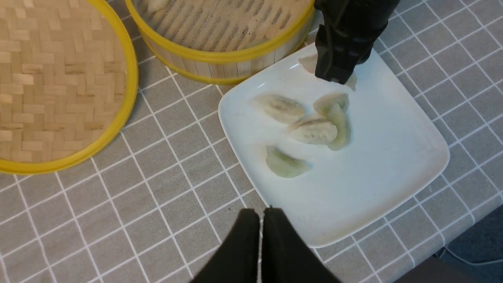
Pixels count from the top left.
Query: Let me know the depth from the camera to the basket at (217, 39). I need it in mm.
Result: Close to 473 mm.
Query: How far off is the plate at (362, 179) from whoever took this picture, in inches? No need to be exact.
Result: 18 in or so.
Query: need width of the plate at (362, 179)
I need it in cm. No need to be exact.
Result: 24 cm, roughly.
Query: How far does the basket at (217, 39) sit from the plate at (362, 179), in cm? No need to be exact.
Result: It's about 26 cm.
